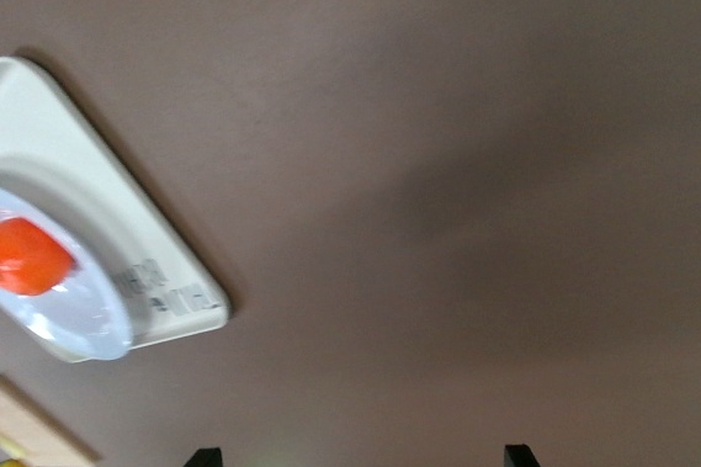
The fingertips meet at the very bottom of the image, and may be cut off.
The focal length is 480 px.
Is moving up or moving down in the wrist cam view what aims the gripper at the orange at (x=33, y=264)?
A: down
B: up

B

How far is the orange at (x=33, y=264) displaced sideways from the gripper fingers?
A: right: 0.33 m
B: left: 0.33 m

B

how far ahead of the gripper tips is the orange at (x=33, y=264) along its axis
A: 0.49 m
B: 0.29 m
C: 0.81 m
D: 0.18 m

B

